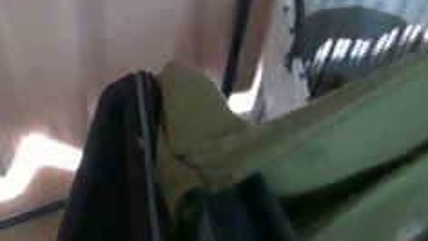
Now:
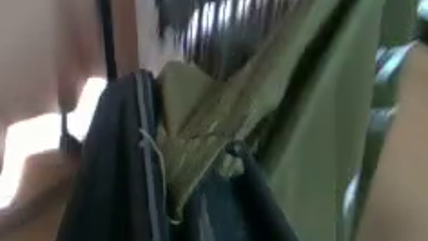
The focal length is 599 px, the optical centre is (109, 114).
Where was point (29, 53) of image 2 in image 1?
[151, 41]
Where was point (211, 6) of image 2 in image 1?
[345, 42]
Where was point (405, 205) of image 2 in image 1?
out of view
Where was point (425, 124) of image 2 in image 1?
out of view
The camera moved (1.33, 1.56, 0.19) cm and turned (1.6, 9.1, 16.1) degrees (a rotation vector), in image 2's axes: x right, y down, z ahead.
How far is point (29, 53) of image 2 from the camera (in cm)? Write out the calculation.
In image 1: (151, 41)
Lens distortion: small
Corrected for the turn = (151, 41) rotated by (-1.6, -9.1, -16.1) degrees = (37, 62)
Shift in y = 62 − 53 = 9 px, too small to triangulate
Depth ≈ 109.9 cm
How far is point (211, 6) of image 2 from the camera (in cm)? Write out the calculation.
In image 1: (345, 42)
Lens distortion: small
Corrected for the turn = (345, 42) rotated by (-1.6, -9.1, -16.1) degrees = (216, 15)
Shift in y = 15 − 6 = 9 px, too small to triangulate
Depth ≈ 119.0 cm
